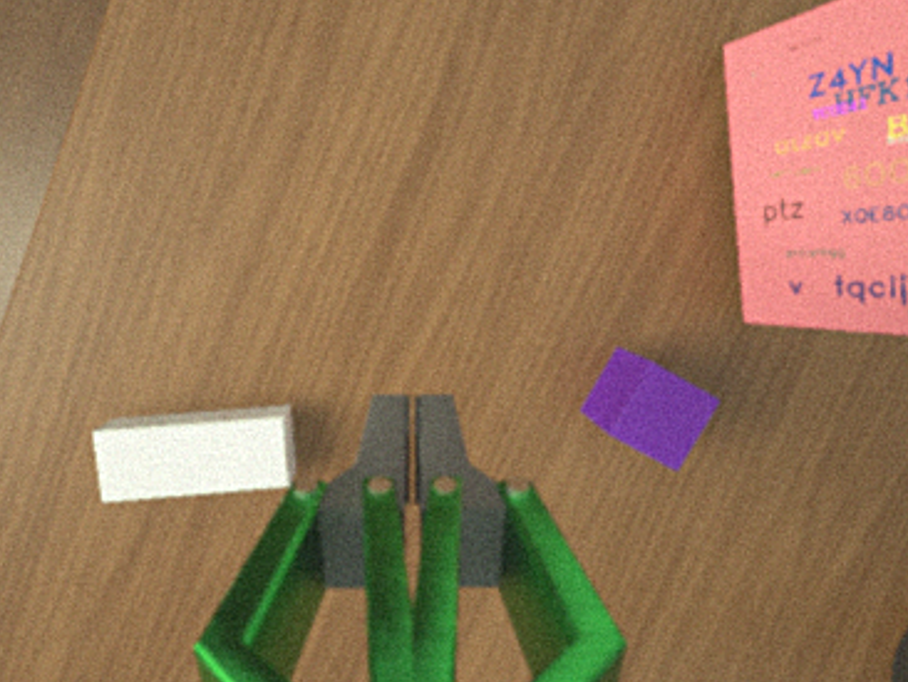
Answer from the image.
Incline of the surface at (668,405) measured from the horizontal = 0 degrees
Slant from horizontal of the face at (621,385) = 89 degrees
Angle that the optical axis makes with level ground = 77 degrees
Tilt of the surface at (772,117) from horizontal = 69 degrees
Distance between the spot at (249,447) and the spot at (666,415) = 17.6 cm
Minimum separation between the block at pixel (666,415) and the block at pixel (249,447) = 13.6 cm
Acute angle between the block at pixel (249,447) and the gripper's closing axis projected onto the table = 3 degrees
